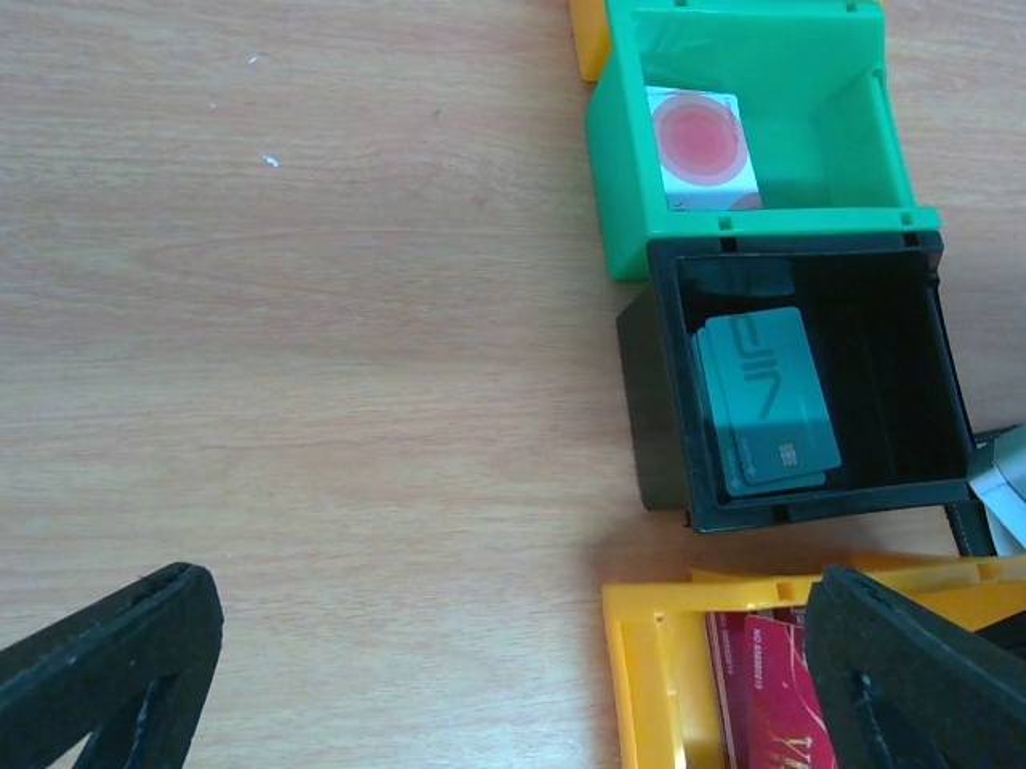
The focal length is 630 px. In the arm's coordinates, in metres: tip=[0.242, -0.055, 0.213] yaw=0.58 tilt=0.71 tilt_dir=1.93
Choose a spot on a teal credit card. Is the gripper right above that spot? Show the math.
Teal credit card: at (760, 351)
Spot straight below the gripper: (431, 554)
Gap right in the picture: about 0.162 m
Gap up in the picture: about 0.102 m
Picture right, in the arm's axes = (cos(yaw), sin(yaw)) = (cos(0.58), sin(0.58)) = (0.836, 0.548)
Picture up, in the arm's axes = (-sin(yaw), cos(yaw)) = (-0.548, 0.836)
Move = gap right * picture right + gap up * picture up = 0.162 * (0.836, 0.548) + 0.102 * (-0.548, 0.836) = (0.080, 0.174) m
New position = tip + move = (0.242, -0.055) + (0.080, 0.174) = (0.322, 0.119) m
Distance to move = sqrt(0.080^2 + 0.174^2) = 0.192 m
Lined up (within 0.02 m)? 0.192 >= 0.02, so no
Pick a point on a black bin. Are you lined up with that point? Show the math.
Black bin: at (863, 289)
Spot straight below the gripper: (431, 554)
Gap right in the picture: about 0.214 m
Gap up in the picture: about 0.135 m
Picture right, in the arm's axes = (cos(yaw), sin(yaw)) = (cos(0.58), sin(0.58)) = (0.836, 0.548)
Picture up, in the arm's axes = (-sin(yaw), cos(yaw)) = (-0.548, 0.836)
Move = gap right * picture right + gap up * picture up = 0.214 * (0.836, 0.548) + 0.135 * (-0.548, 0.836) = (0.105, 0.230) m
New position = tip + move = (0.242, -0.055) + (0.105, 0.230) = (0.347, 0.175) m
Distance to move = sqrt(0.105^2 + 0.230^2) = 0.253 m
Lined up (within 0.02 m)? 0.253 >= 0.02, so no
